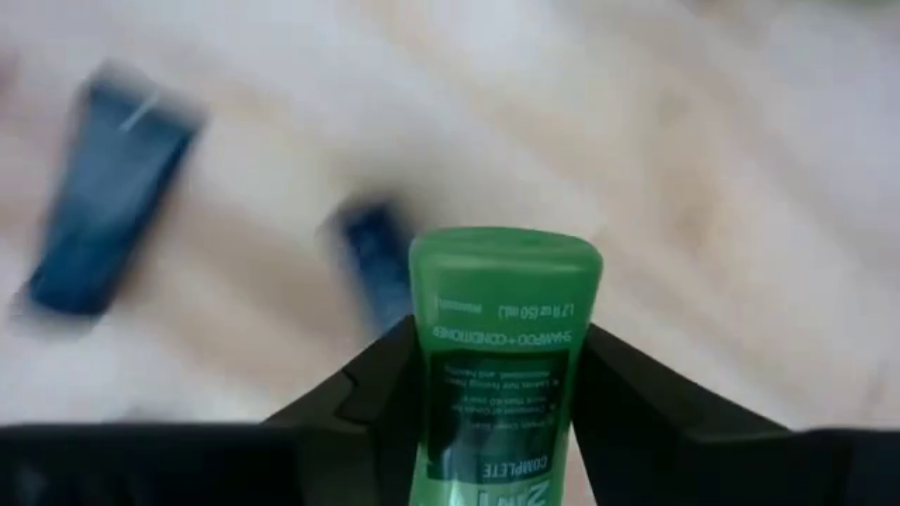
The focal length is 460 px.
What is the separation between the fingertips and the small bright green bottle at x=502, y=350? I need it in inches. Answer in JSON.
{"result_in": 1.2}
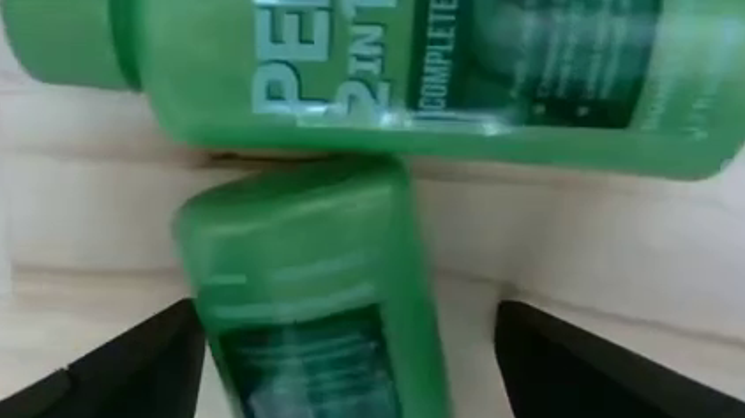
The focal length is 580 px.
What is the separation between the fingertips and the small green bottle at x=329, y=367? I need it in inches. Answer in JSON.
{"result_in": 0.9}
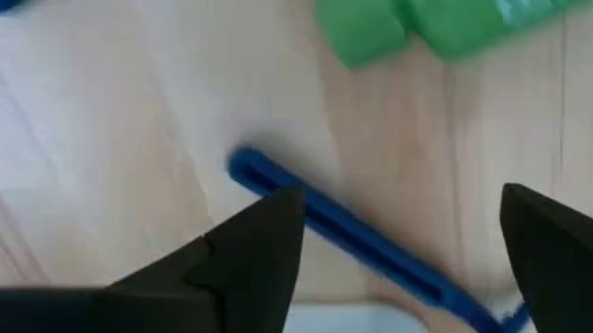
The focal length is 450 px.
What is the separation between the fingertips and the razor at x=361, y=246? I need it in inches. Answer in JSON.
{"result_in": 1.8}
